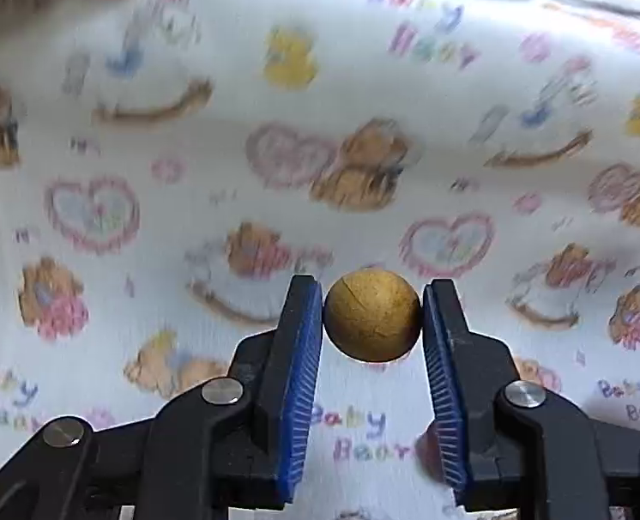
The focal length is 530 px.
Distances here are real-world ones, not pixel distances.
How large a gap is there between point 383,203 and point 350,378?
7.3cm

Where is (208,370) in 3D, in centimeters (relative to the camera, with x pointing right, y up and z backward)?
(-4.3, -4.4, -19.9)

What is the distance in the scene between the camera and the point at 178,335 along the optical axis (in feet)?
0.658

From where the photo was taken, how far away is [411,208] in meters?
0.185

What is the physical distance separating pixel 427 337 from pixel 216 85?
93 mm

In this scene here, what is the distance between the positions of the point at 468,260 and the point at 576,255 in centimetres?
5.2

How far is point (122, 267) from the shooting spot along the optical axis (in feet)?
0.622

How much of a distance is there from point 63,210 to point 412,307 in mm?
128

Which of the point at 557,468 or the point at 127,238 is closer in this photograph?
the point at 557,468

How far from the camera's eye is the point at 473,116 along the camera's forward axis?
160mm

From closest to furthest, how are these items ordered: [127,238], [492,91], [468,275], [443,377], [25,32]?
[443,377] < [25,32] < [492,91] < [127,238] < [468,275]

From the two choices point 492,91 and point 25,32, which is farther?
point 492,91

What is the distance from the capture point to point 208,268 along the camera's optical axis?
0.636ft

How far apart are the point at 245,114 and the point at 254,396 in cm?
9.5

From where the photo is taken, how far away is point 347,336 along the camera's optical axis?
0.121 metres

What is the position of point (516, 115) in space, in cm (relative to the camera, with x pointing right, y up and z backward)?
(6.6, 4.7, -16.2)

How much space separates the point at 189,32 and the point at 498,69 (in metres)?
0.096

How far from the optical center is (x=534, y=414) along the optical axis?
77 mm

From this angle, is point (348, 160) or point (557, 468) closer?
point (557, 468)

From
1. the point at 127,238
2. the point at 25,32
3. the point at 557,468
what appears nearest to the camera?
the point at 557,468

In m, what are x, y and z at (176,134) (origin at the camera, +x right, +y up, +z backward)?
(-0.045, 0.038, -0.157)

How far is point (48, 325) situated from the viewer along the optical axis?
7.52 inches

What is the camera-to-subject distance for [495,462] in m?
0.074
